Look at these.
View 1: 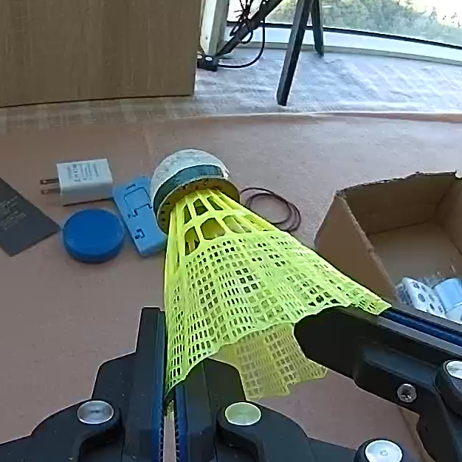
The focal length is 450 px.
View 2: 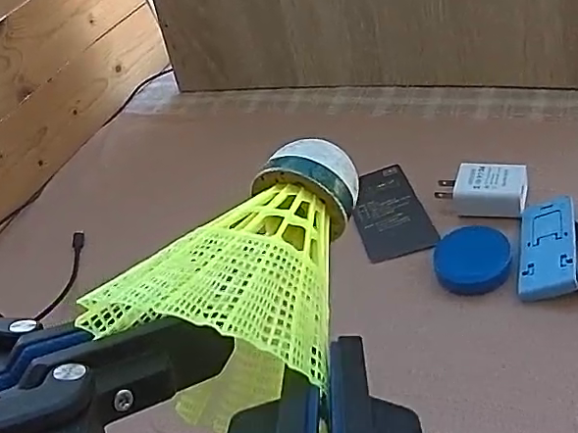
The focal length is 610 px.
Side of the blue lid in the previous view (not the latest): left.
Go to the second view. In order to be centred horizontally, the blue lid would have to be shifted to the left.
